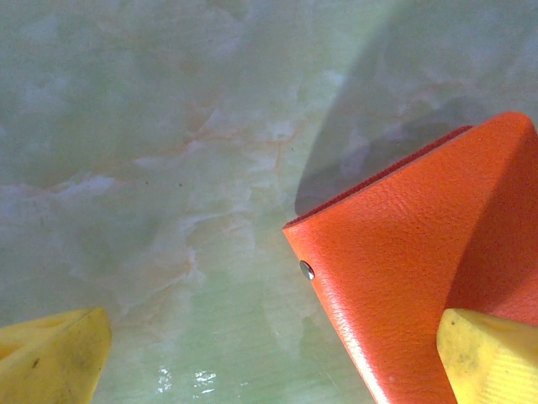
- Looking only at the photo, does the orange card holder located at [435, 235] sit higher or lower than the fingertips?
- higher
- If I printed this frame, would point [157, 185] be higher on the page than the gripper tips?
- yes
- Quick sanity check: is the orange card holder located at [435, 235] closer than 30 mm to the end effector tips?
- no
